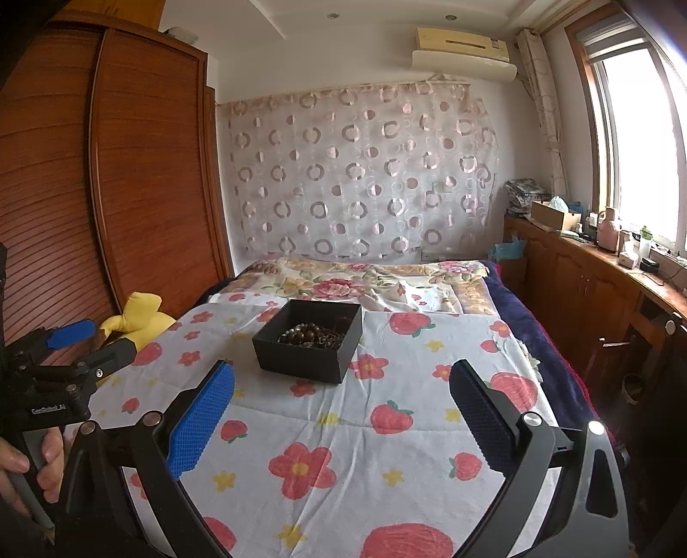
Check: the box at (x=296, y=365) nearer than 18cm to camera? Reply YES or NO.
NO
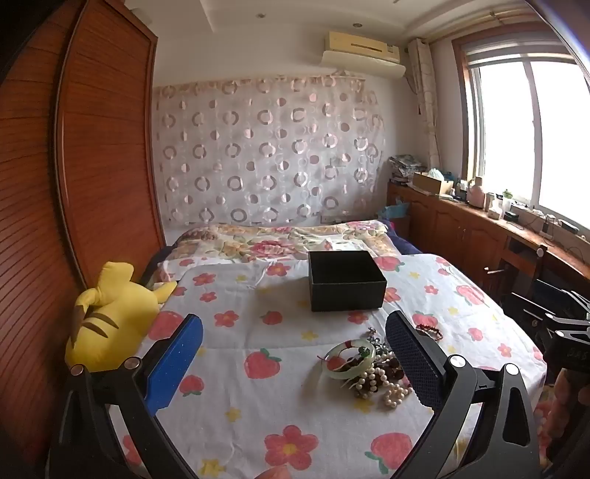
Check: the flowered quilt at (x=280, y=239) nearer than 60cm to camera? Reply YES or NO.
NO
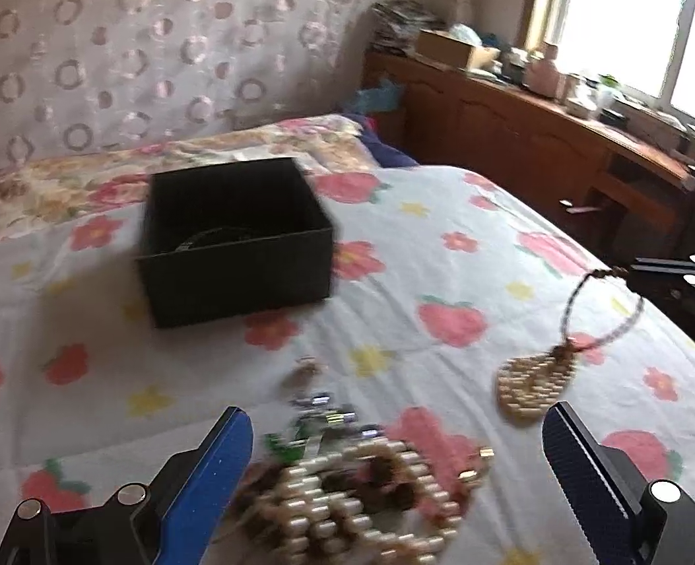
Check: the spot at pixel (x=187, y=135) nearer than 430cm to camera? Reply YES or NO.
YES
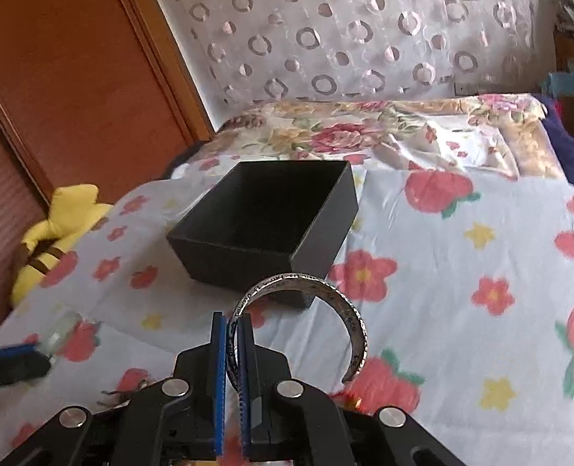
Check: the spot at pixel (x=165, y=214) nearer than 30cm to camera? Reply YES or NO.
NO
